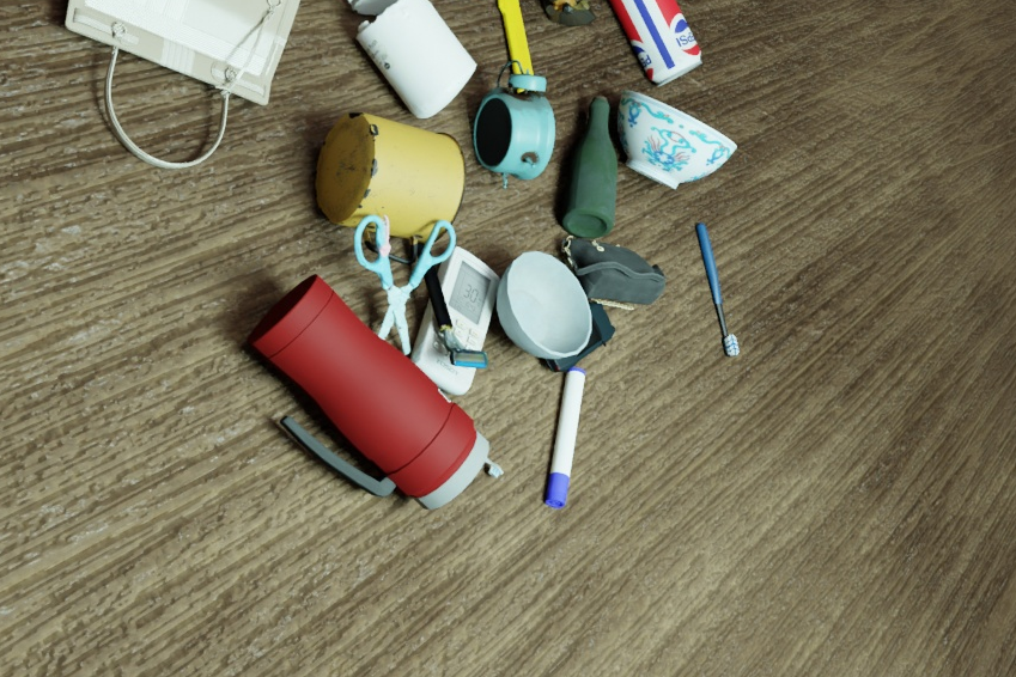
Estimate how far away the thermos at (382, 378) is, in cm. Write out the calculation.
Edges: (279, 301), (468, 487)
True span parallel to the image plane ≈ 21.0 cm
Apparent span = √((468 - 279)² + (487 - 301)²) = 265 px
Focal length ≈ 1100 px
Distance = focal length × true span / apparent span = 1100 × 21.0 / 265 = 87.2 cm
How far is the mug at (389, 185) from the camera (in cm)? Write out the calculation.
Edges: (316, 161), (462, 197)
True span parallel to the image plane ≈ 12.9 cm
Apparent span = √((462 - 316)² + (197 - 161)²) = 150 px
Distance = focal length × true span / apparent span = 1100 × 12.9 / 150 = 94.6 cm
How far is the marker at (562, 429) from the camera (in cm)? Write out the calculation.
Edges: (577, 367), (553, 507)
True span parallel to the image plane ≈ 13.8 cm
Apparent span = √((577 - 553)² + (507 - 367)²) = 142 px
Distance = focal length × true span / apparent span = 1100 × 13.8 / 142 = 106.9 cm
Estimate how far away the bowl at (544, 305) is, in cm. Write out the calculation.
Edges: (543, 252), (543, 359)
True span parallel to the image plane ≈ 10.1 cm
Apparent span = 359 - 252 = 107 px
Distance = focal length × true span / apparent span = 1100 × 10.1 / 107 = 103.8 cm
